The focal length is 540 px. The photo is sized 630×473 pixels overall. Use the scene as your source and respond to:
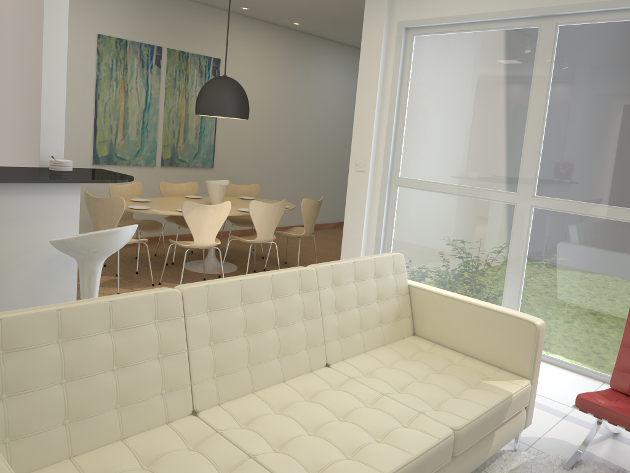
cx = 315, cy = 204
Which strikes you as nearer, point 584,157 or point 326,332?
point 326,332

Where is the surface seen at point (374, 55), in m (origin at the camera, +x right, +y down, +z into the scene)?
(0.57, -1.41, 5.14)

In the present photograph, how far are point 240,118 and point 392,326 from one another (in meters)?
3.44

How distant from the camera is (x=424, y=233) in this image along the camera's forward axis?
4.99 m

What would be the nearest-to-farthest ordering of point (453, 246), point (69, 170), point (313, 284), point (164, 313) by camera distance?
point (164, 313), point (313, 284), point (69, 170), point (453, 246)

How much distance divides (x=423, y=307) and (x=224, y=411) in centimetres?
147

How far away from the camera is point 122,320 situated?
2.00 m

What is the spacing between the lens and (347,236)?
5426 mm

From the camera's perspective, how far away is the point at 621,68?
12.6ft

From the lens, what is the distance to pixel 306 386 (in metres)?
2.48

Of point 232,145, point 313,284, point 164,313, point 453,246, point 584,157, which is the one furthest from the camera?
point 232,145

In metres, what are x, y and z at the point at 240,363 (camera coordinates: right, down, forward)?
(-0.32, 0.68, 2.35)

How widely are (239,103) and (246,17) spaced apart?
245cm

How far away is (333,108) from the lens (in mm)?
9306

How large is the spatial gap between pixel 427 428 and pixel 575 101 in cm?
290

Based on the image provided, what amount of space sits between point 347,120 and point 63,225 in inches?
273

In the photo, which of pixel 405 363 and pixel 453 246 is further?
pixel 453 246

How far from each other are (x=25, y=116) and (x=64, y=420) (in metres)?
2.68

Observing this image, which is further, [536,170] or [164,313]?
[536,170]

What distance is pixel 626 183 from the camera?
12.6 feet

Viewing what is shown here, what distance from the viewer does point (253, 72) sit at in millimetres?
7964

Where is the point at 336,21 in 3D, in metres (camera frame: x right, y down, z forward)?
(0.30, -2.54, 7.60)

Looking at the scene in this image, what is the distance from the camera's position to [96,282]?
3002 millimetres
